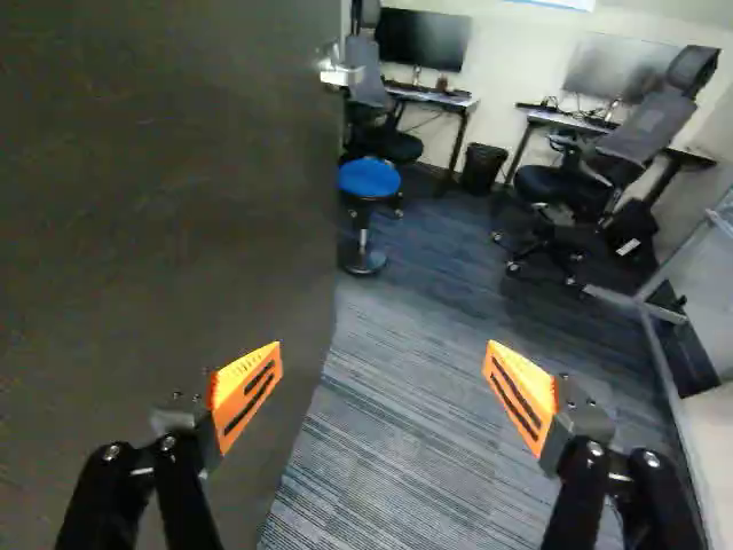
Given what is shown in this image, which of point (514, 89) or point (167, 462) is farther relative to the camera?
point (514, 89)

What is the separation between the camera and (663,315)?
152.4 centimetres

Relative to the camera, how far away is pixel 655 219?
7.061 ft

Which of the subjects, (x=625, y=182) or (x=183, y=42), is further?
(x=625, y=182)

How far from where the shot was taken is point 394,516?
32.17 inches

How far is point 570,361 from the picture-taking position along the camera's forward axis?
130.7cm

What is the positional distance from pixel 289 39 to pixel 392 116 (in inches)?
77.73

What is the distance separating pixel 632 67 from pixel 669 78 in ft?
2.518

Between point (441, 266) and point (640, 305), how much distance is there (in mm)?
1143

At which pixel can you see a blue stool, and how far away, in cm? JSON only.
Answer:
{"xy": [369, 179], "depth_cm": 130.7}

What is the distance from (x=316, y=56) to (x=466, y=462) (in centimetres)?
119.4

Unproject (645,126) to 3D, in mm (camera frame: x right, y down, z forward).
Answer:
(1354, -800, 1336)

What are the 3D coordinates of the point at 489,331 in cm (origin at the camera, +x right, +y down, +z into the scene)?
(57.8, 23.7, 140.0)

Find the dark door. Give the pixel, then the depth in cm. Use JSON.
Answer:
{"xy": [172, 171], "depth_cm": 24.6}

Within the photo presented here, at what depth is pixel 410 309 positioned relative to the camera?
1.452 meters

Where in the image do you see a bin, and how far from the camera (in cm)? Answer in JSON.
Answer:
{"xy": [483, 166], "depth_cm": 251.1}

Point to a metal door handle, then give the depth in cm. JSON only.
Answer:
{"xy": [339, 76], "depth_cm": 51.0}

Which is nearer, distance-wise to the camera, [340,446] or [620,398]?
[340,446]

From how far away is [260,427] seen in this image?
0.597 m

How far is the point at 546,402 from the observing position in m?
0.123

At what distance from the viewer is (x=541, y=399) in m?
0.125
